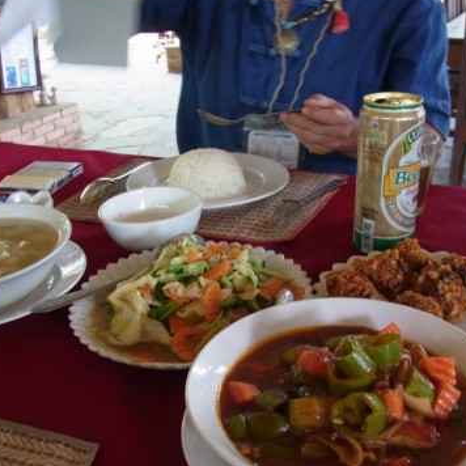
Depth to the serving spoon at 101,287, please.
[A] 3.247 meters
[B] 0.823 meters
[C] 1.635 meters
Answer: B
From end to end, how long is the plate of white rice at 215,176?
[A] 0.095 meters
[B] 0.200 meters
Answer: B
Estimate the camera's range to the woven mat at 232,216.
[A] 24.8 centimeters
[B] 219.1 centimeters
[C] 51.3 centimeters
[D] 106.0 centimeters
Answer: D
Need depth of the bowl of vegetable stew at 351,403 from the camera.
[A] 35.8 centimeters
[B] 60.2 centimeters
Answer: B
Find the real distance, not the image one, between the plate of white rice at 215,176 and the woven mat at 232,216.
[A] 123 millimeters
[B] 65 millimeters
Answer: B
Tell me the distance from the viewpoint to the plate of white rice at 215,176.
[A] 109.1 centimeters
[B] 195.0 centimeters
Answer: A
